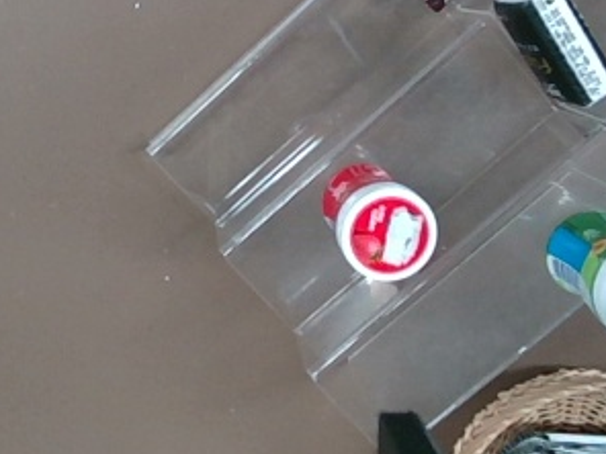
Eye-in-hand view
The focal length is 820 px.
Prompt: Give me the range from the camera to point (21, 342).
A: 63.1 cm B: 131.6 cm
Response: A

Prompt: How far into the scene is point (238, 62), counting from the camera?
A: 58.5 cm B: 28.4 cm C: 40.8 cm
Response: A

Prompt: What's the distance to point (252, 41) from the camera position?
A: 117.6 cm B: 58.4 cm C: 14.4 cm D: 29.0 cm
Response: B

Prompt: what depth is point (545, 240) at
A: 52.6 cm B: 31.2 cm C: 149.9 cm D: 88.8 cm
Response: A

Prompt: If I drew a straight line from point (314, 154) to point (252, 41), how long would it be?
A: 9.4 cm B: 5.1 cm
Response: A

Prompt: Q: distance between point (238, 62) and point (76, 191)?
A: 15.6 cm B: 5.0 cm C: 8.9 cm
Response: A

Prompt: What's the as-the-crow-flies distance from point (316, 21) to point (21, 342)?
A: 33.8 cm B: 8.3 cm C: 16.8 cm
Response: A

